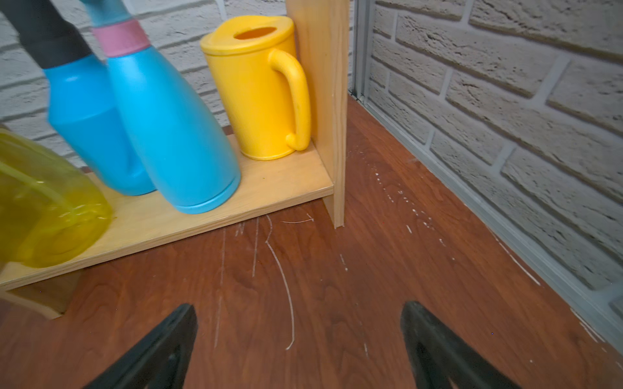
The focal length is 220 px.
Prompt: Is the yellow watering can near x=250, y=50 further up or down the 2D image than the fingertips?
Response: up

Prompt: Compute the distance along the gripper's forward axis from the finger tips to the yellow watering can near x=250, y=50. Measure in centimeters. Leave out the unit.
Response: 16.4

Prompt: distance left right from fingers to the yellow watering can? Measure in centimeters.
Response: left 4.7

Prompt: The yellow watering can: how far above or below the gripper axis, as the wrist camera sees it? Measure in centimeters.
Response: up 10.5

